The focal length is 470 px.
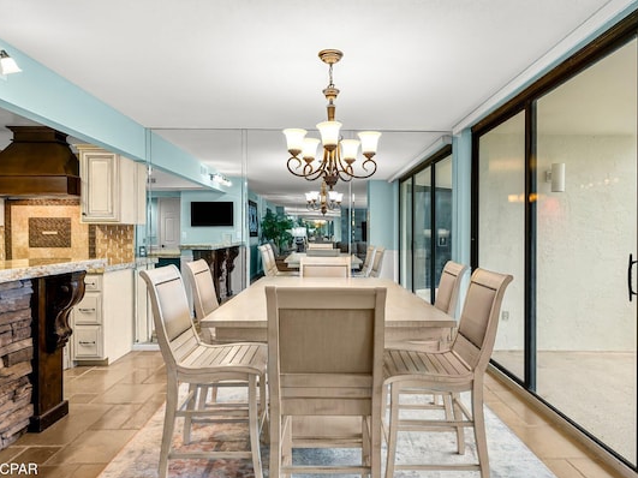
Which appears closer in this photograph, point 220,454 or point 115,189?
point 220,454

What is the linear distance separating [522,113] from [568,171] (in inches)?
22.0

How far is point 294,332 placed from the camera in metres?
1.78

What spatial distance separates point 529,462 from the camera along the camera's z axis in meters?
2.32

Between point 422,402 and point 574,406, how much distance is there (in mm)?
951

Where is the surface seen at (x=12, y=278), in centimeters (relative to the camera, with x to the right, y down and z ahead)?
(-142, 18, 225)

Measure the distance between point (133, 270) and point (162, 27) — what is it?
9.36 feet

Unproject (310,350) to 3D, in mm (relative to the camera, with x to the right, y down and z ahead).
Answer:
(-31, 420, 1795)

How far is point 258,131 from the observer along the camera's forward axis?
484 cm

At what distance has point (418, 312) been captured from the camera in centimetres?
231

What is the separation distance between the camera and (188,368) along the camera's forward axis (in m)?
2.10

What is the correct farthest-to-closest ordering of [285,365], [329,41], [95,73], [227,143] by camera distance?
[227,143]
[95,73]
[329,41]
[285,365]

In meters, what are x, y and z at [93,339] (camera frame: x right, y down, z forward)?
(-1.96, 0.87, 4.18)

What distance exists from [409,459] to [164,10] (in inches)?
100

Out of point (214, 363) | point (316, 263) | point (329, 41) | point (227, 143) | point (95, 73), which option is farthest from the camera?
point (227, 143)

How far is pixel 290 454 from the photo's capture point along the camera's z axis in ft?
6.96

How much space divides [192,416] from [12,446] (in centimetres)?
121

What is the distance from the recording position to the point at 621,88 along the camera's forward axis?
2.65 meters

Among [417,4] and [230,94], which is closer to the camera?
[417,4]

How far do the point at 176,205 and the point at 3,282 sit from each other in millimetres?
5152

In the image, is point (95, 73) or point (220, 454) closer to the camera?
point (220, 454)

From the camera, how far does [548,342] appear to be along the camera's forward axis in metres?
3.40

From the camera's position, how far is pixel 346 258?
4.46 meters
